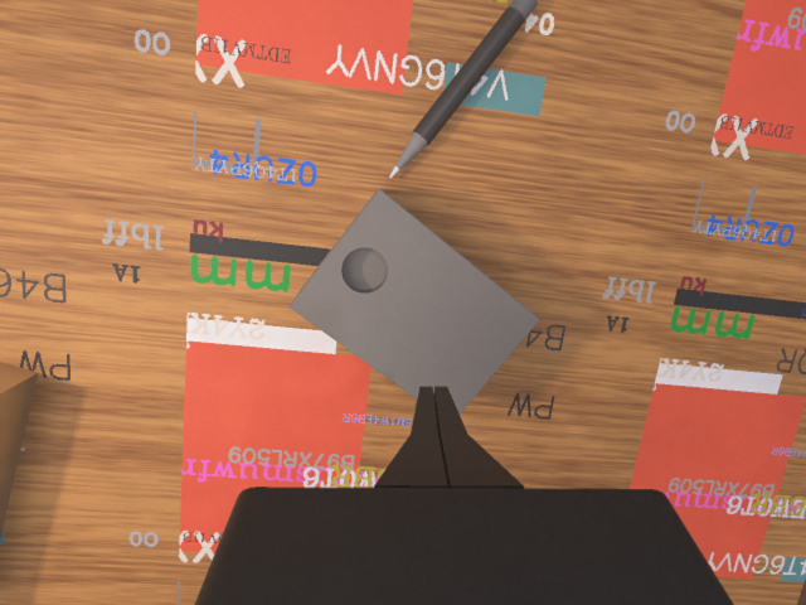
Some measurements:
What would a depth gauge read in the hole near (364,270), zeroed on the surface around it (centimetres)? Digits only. 0.9
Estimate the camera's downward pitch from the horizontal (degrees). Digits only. 77
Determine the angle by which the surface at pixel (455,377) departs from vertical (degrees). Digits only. 90
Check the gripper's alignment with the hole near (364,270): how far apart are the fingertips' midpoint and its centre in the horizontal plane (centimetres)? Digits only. 3.9
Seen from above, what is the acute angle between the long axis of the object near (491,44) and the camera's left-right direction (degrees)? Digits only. 51
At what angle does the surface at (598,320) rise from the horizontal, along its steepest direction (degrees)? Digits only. 0
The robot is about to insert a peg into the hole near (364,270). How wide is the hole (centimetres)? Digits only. 2.3
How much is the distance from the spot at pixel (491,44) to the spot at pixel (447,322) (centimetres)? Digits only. 14.9
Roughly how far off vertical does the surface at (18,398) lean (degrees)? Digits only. 0
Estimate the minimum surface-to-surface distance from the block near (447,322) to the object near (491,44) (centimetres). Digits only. 0.9
